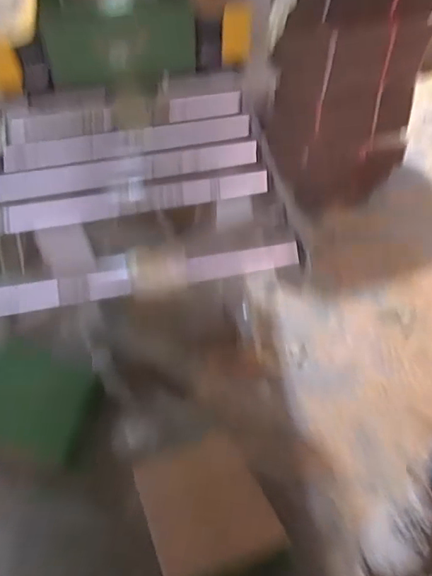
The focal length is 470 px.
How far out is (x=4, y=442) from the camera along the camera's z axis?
947 millimetres

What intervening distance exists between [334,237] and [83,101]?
0.91 meters

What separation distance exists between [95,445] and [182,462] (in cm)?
19.0

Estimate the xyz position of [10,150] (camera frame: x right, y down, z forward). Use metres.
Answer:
(-0.249, -0.166, 0.564)

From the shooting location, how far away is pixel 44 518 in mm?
870

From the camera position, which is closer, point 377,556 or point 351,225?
point 377,556

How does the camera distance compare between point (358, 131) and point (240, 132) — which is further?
point (358, 131)

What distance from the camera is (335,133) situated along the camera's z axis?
4.800 ft

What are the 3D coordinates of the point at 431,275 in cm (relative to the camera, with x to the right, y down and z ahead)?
(57.9, -3.5, 128.5)

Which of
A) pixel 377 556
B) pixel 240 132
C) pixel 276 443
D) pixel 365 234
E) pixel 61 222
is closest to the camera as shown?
pixel 61 222

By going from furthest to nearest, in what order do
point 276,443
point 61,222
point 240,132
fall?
point 276,443, point 240,132, point 61,222

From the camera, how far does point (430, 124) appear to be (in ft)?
5.82

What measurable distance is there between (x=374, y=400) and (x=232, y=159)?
2.371 feet

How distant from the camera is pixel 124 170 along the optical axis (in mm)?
547

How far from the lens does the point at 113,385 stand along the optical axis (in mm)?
1037

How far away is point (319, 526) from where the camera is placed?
85.8 centimetres

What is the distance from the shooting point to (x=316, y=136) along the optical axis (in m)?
1.46

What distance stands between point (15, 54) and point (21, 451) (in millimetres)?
725

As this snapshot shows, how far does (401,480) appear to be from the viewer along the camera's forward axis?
938 millimetres

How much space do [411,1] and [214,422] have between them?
114.1 centimetres

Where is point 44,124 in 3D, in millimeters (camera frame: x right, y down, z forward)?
(-225, -216, 614)

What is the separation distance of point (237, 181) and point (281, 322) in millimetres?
668

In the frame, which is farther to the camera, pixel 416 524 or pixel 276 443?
pixel 276 443
